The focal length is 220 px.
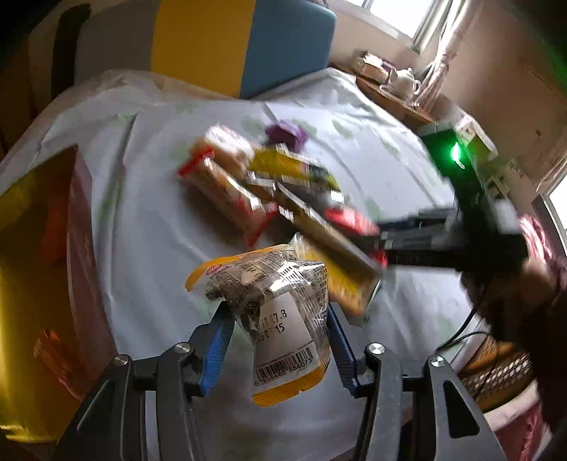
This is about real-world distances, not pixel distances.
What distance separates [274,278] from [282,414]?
0.113m

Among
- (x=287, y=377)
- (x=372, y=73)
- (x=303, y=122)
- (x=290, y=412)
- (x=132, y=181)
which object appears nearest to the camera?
(x=287, y=377)

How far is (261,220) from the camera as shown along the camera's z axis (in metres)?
0.189

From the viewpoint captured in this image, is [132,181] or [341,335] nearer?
[341,335]

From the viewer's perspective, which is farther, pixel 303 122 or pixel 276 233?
pixel 303 122

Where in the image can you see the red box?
(82, 227)

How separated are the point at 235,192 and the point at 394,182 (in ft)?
0.948

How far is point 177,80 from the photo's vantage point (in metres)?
0.558

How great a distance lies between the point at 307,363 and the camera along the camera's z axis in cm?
8.6

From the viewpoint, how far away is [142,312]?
0.139 m

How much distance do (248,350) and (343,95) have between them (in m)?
0.860

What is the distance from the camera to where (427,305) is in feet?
0.695

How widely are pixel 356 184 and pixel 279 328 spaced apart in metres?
0.267

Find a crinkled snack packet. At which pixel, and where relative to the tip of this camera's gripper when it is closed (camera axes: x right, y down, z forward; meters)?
(276, 309), offset (0.000, -0.009, -0.040)

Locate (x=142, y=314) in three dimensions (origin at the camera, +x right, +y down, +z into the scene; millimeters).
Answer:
(-104, 51, 139)

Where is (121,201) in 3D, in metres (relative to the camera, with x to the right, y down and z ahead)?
(-0.163, -0.049, 0.181)

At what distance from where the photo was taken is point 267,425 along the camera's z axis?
0.120m

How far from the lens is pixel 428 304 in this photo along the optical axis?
0.213m

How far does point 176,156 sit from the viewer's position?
0.763ft
